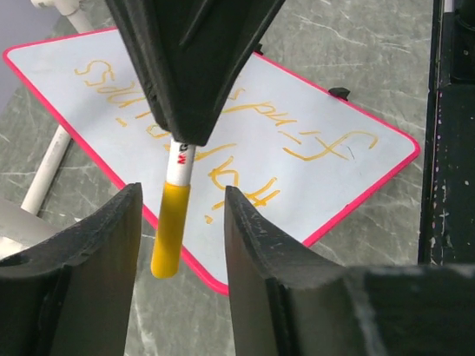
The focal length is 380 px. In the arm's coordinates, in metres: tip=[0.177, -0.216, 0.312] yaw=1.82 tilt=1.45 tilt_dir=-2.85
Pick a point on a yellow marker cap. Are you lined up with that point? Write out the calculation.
Yellow marker cap: pixel (175, 197)
Spot straight below the gripper: (183, 193)
Offset right in the picture ~ -0.003 m
Offset up in the picture ~ -0.002 m
Picture right, in the arm's axes = (cos(yaw), sin(yaw)) = (cos(1.82), sin(1.82)) = (-0.247, 0.969)
Picture up, in the arm's axes = (-sin(yaw), cos(yaw)) = (-0.969, -0.247)
Move = offset right * picture right + offset up * picture up = -0.003 * (-0.247, 0.969) + (-0.002) * (-0.969, -0.247) = (0.003, -0.002) m
New position = tip + move = (0.177, -0.216) + (0.003, -0.002) = (0.180, -0.218) m
Length of the move = sqrt(0.003**2 + (-0.002)**2) = 0.004 m
Lined up (within 0.02 m)? 0.004 < 0.02, so yes
